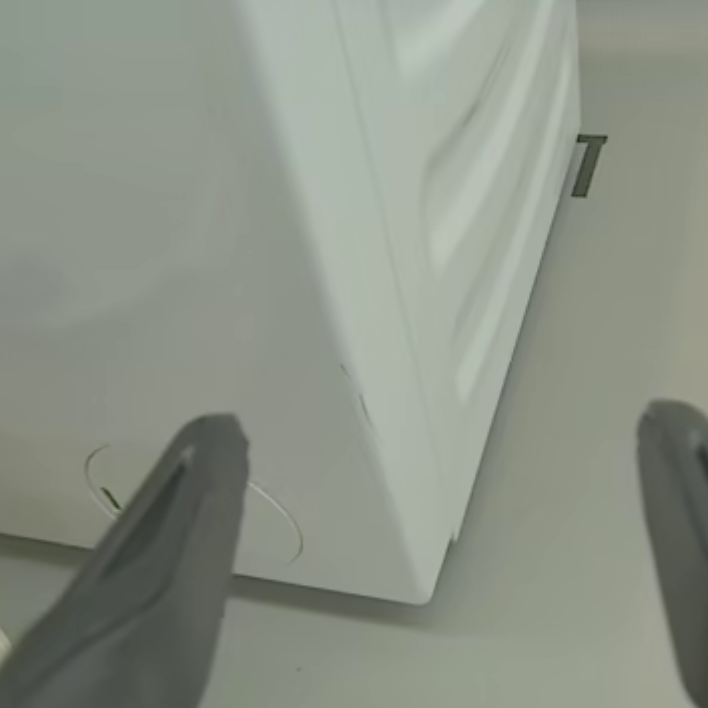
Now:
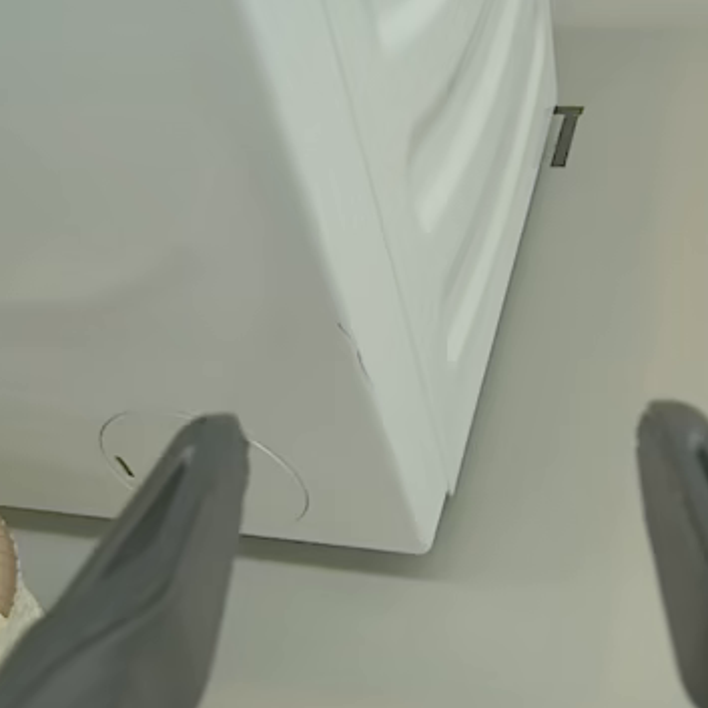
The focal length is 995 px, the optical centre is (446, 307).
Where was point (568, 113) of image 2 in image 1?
[591, 141]
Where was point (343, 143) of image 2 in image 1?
[353, 169]
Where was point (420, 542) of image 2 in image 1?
[419, 591]
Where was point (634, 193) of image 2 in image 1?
[658, 229]
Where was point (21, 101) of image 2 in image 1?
[6, 111]
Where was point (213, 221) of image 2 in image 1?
[209, 248]
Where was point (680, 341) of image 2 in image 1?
[702, 387]
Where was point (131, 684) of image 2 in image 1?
on the gripper
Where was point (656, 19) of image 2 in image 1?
[686, 49]
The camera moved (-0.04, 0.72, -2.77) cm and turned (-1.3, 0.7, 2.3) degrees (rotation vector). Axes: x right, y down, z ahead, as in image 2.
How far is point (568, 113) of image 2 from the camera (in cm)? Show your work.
In image 1: (591, 141)
Lens distortion: small
Corrected for the turn = (591, 141) rotated by (1.3, -0.7, -2.3) degrees = (572, 113)
Disparity in x = 572 - 568 = 4 px, too small to triangulate
Depth by eye: about 79.4 cm
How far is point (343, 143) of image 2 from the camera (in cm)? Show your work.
In image 1: (353, 169)
Lens distortion: small
Corrected for the turn = (353, 169) rotated by (1.3, -0.7, -2.3) degrees = (334, 150)
Disparity in x = 334 - 343 = -9 px, too small to triangulate
Depth by eye: about 36.7 cm
